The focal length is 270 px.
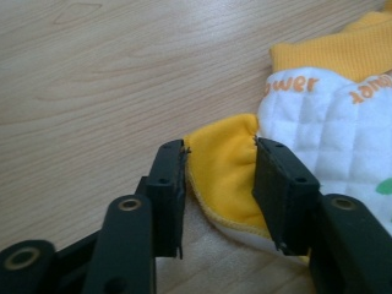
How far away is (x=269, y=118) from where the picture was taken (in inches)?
3.88

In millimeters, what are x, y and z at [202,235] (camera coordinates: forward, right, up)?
(106, 3, -35)

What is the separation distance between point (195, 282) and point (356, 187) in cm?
6.6

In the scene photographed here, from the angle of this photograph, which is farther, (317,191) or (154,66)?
(154,66)

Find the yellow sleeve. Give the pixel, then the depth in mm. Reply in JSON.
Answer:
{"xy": [222, 175], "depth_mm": 96}

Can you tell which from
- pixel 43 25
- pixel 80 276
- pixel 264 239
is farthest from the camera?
pixel 43 25

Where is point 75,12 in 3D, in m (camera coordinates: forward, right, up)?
(0.165, -0.076, 0.084)

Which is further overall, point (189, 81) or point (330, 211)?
point (189, 81)

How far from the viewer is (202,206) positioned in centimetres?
9.6

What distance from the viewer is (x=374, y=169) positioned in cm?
8.8

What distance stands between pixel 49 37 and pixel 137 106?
0.253 feet

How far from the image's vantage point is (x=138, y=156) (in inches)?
4.78

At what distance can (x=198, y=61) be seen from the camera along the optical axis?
0.144 metres

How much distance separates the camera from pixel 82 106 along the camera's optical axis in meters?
0.134

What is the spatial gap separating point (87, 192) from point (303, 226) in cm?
8.7

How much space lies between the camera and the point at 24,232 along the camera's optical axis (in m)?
0.108

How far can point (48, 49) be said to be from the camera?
0.152 metres

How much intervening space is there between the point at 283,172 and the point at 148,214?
0.037 meters
